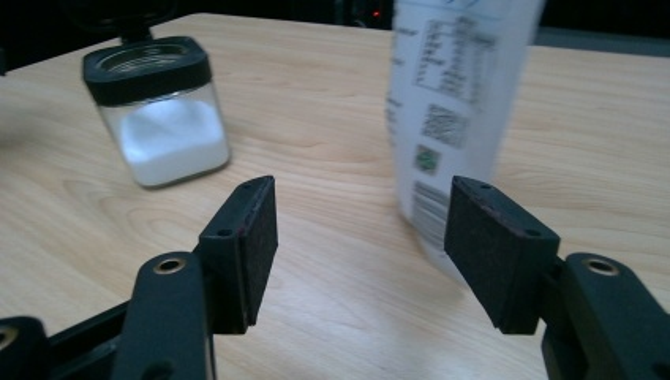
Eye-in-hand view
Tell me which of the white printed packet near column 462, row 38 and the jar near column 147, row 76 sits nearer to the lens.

The white printed packet.

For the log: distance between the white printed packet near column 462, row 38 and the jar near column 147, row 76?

Approximately 17.1cm.

